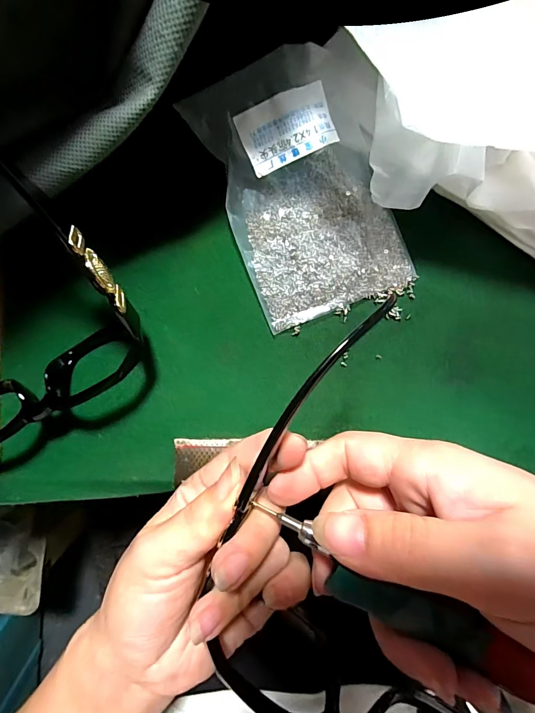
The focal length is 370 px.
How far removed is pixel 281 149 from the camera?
0.638 ft

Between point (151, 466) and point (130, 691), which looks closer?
point (130, 691)

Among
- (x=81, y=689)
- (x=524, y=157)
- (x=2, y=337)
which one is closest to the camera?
(x=81, y=689)

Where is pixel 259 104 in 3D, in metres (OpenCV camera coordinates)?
(-0.004, -0.126, 0.184)

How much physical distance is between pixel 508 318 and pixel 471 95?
0.13 meters

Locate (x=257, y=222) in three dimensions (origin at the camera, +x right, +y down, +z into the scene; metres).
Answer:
(-0.006, -0.079, 0.217)

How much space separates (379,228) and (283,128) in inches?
2.96

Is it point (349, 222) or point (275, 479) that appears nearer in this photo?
point (275, 479)

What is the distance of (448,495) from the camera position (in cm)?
11.9

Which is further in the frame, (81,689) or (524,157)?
(524,157)

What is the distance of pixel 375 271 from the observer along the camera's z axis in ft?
0.71

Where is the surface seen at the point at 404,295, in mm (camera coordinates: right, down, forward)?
(83, -37, 223)

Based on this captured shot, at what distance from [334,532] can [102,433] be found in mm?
161

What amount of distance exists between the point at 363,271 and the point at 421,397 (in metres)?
0.09

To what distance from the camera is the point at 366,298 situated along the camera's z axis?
0.22 m

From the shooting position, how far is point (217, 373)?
0.744 feet

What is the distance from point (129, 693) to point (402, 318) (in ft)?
0.74

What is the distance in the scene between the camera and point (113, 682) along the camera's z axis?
0.499 feet

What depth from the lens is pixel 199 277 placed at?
8.75 inches

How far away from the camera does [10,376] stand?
0.732 ft

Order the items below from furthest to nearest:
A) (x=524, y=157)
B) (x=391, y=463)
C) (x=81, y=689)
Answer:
(x=524, y=157) > (x=81, y=689) > (x=391, y=463)

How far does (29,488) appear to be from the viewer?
21.9 centimetres

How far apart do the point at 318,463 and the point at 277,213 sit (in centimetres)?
14.3
